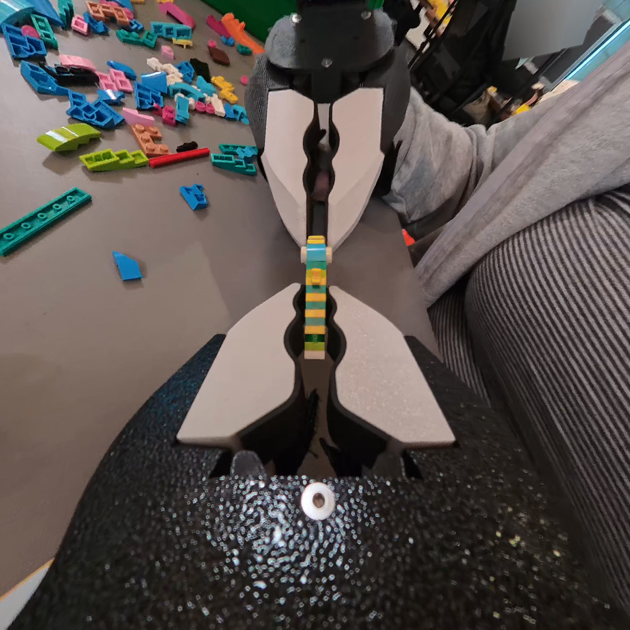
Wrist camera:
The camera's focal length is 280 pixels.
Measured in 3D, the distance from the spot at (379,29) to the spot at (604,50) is 5.165 metres.
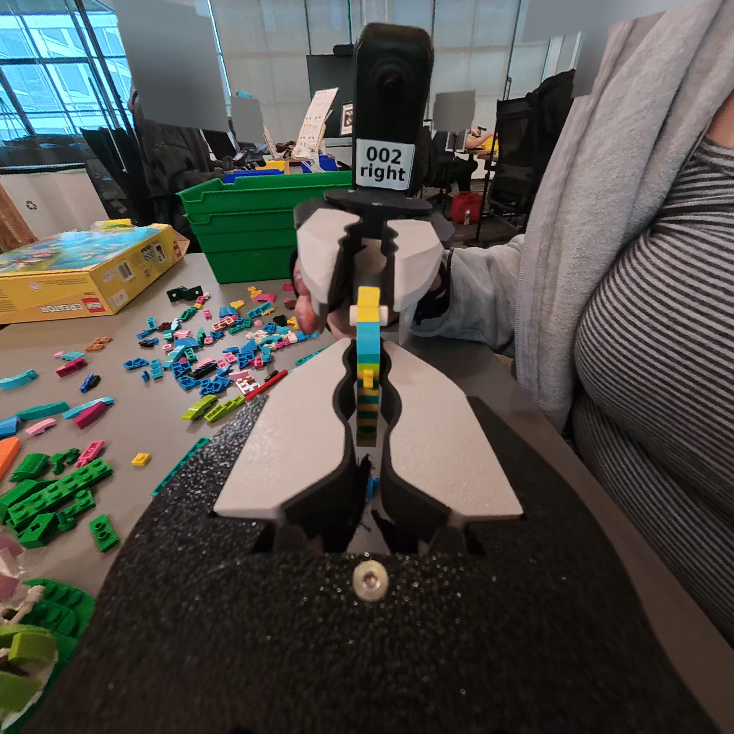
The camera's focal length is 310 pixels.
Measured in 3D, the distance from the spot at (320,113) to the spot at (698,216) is 2.546 metres.
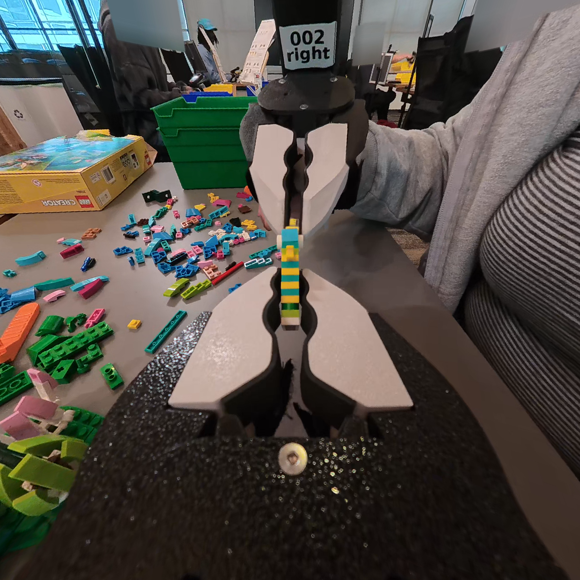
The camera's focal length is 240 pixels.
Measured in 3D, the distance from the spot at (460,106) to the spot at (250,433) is 2.829 metres.
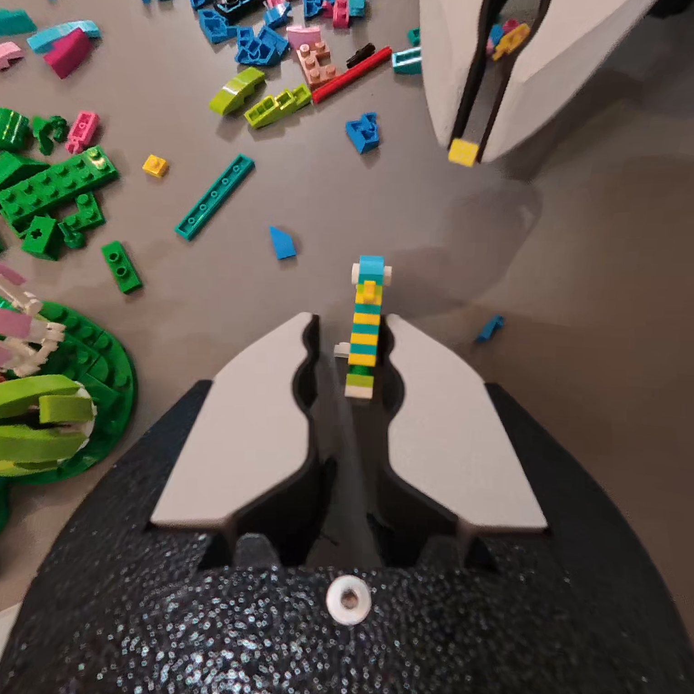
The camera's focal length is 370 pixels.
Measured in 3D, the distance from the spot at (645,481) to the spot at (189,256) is 0.204 metres.
